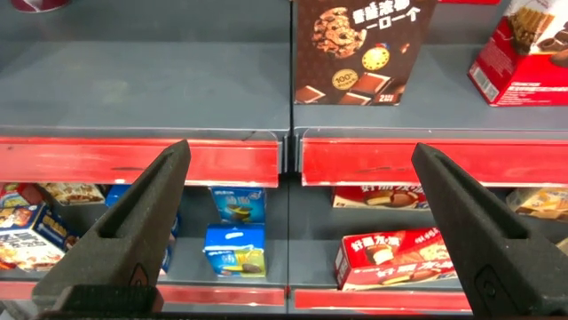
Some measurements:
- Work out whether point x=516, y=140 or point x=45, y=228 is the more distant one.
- Point x=45, y=228
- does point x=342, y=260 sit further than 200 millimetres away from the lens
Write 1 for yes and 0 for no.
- 1
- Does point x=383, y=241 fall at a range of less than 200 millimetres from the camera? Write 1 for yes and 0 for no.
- 0
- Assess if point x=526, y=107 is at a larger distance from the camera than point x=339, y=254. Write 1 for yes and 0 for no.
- 0
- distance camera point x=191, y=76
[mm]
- 275 millimetres
